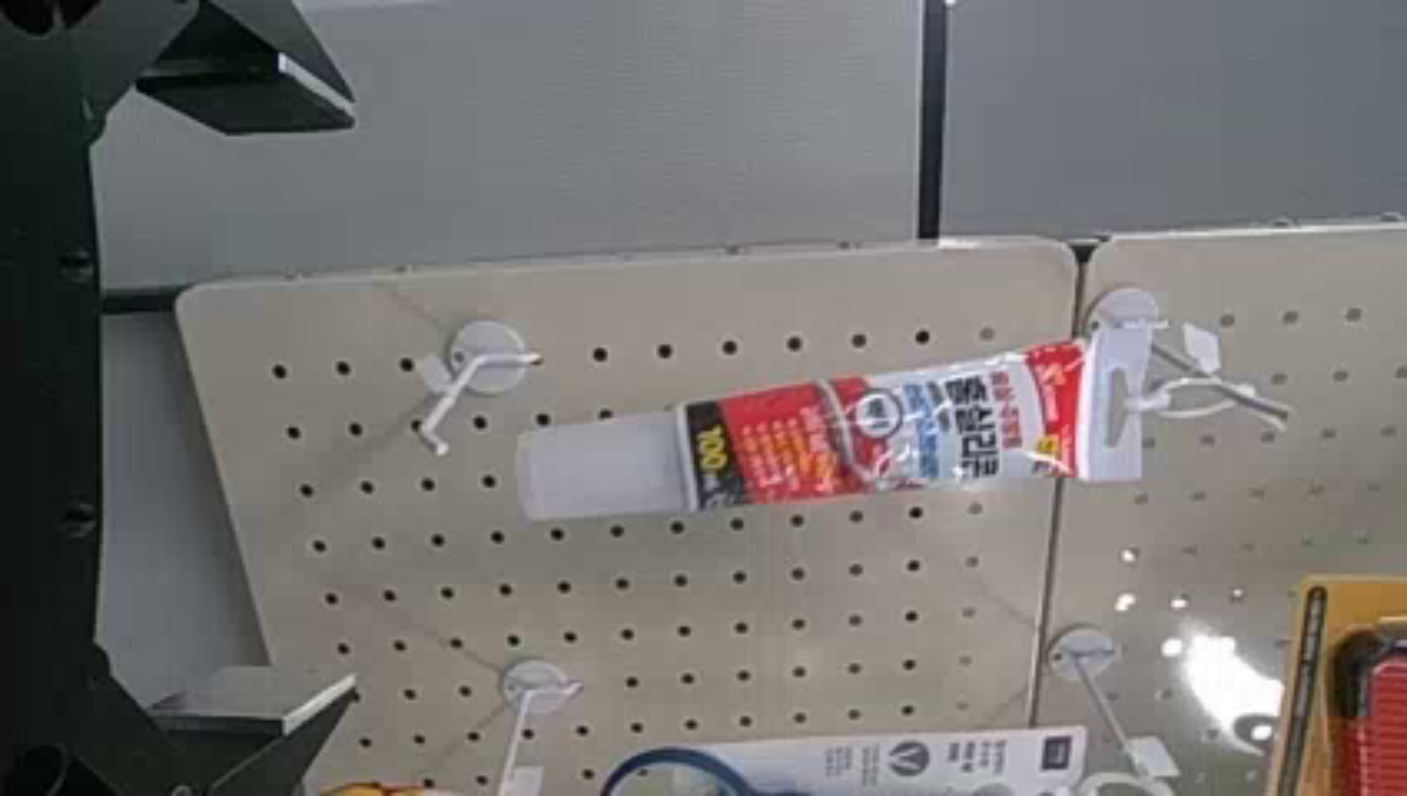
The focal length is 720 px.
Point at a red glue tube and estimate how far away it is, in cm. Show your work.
Position in the image: (993, 419)
Opposite edges: (520, 448), (1122, 404)
Apparent size = √((1122 − 520)² + (448 − 404)²) = 604 px
Physical size ≈ 19.6 cm
Depth = focal length × physical size ÷ apparent size = 720 × 19.6 ÷ 604 = 23.4 cm
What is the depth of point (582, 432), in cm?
22.4
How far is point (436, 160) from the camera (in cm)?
32.1
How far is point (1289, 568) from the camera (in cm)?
36.3
